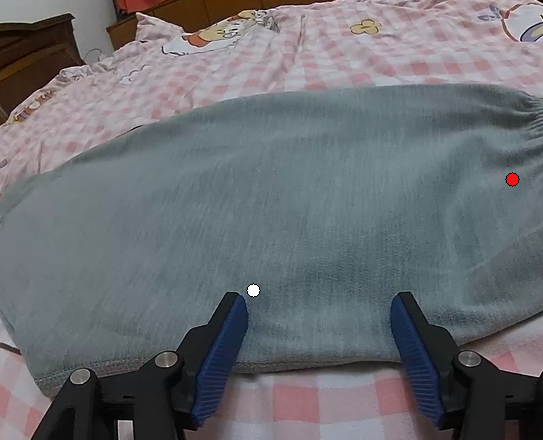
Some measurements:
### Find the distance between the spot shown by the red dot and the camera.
4.8 inches.

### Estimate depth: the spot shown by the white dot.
4.7 inches.

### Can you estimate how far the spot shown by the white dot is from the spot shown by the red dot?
5.3 inches.

